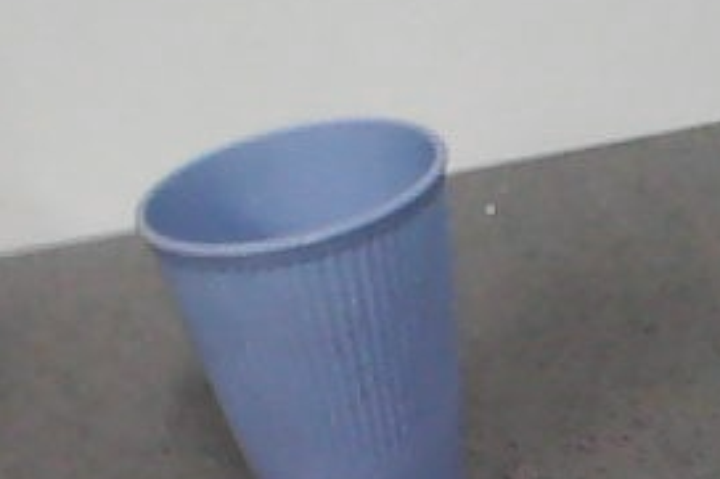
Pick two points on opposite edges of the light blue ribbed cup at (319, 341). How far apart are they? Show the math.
Actual size: about 6.7 cm
Edges: (197, 350), (456, 333)
Apparent size = sqrt((456 - 197)^2 + (350 - 333)^2) = 260 px
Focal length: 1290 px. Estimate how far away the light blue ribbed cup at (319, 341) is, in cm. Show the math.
Depth = focal length * actual size / apparent size = 1290 * 6.7 / 260 = 33.2 cm
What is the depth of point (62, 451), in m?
0.453
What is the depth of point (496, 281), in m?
0.488
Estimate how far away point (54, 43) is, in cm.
57.0
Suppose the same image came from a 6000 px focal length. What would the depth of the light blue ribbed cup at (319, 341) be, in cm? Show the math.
Depth = focal length * actual size / apparent size = 6000 * 6.7 / 260 = 154.6 cm
